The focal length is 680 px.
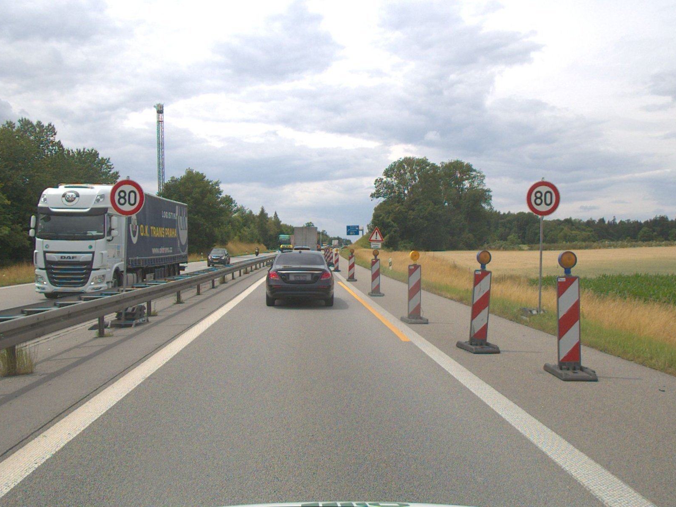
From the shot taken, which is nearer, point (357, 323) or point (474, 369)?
point (474, 369)

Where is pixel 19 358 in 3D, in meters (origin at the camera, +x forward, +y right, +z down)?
(8.85, -4.18, 1.32)

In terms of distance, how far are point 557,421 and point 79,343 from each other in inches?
347

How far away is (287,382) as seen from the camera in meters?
7.70

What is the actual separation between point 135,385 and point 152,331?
5.64 meters

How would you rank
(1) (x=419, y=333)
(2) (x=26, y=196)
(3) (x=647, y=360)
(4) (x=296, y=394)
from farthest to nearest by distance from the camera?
(2) (x=26, y=196) → (1) (x=419, y=333) → (3) (x=647, y=360) → (4) (x=296, y=394)

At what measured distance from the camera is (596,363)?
30.8 feet

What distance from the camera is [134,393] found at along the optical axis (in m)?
7.18

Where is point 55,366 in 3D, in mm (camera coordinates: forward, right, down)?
(9518, -3984, 1514)

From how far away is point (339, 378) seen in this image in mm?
8127

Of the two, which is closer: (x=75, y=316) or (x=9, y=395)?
(x=9, y=395)

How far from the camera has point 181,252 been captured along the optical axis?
37.2 m

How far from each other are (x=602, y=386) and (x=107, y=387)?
18.2 feet

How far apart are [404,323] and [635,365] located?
225 inches

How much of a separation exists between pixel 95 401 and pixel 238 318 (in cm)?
817

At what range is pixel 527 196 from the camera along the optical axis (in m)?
15.0

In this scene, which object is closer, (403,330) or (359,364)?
(359,364)

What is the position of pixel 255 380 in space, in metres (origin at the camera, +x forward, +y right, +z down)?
(7.90, -0.95, 1.40)

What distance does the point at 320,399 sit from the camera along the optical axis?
6.95m

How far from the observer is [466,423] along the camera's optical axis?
6047 mm

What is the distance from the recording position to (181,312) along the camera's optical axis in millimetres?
17228

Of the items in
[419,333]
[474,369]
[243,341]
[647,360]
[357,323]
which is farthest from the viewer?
[357,323]

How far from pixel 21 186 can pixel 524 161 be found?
68.7 metres
